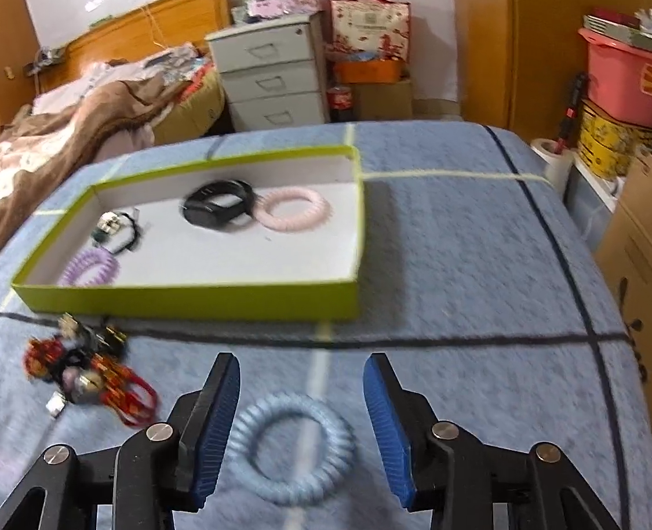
**How far away from the viewer does the spot at (116,68) sit?**
About 137.2 cm

**How much distance separates the camera from the spot at (192,405)?**
About 8.4 cm

**How far apart, point to point, are the spot at (192,405) and the spot at (350,258)?**
About 15.7 cm

**What's the distance from my viewpoint to the spot at (426,166)?**
About 30.0 cm

